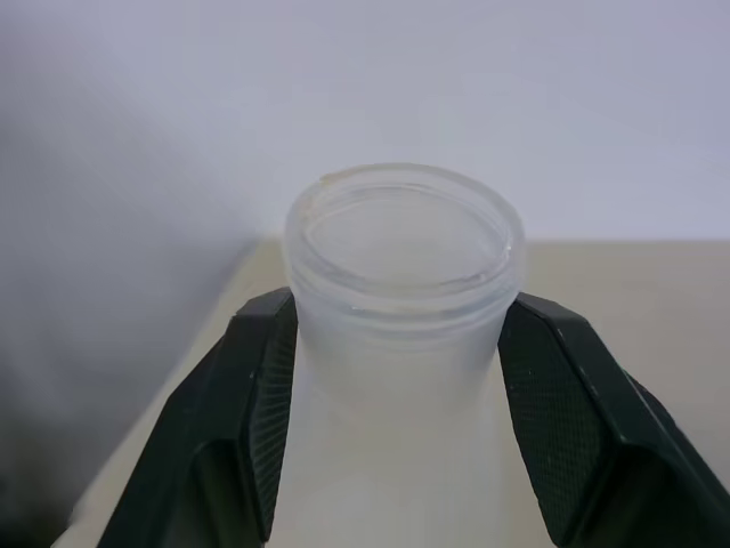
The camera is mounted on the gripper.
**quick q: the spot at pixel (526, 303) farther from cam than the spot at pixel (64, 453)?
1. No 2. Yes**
1. No

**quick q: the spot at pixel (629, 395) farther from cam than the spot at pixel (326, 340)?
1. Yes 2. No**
2. No

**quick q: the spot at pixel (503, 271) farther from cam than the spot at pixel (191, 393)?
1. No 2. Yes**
2. Yes

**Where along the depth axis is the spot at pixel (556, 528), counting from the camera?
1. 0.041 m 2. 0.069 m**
2. 0.069 m

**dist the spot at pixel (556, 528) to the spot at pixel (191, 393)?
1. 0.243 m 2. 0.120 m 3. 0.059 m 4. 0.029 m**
3. 0.059 m

